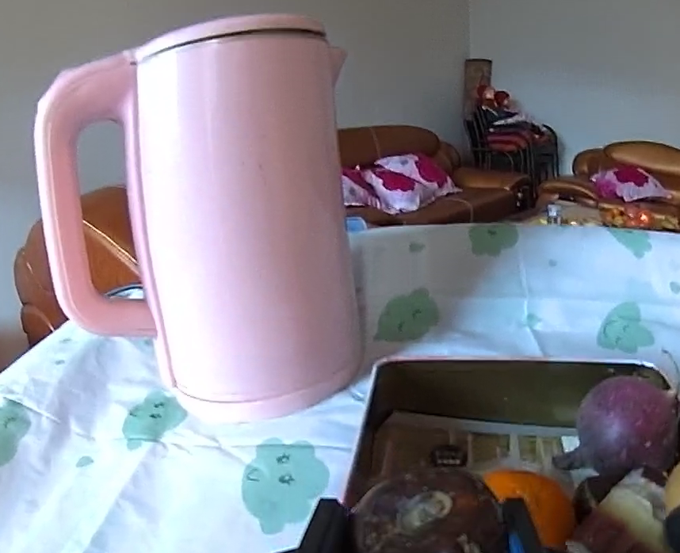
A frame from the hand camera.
**I'd like the distance from the camera to the tray seen at (513,372). Measure in meters. Round it. Just the number.**
0.22

**Estimate the camera's range to the surface at (658,223). Measure in meters. Round it. Just the number.**
1.94

**What's the range from the camera to the surface at (440,131), in meters? Round it. Just the number.**
4.20

**For this image, determine the depth of the surface at (151,452). Measure in meters. Round it. Just the number.**
0.25

**Which one is more in the foreground, the surface at (668,463) or the surface at (437,520)?**
surface at (437,520)

**How far is the surface at (74,72) from me, looking through this camera, in meters? Round it. Just the number.**
0.22

**Compute the depth of the surface at (293,402) in camera coordinates. Measure in meters. Round it. Just the number.**
0.28

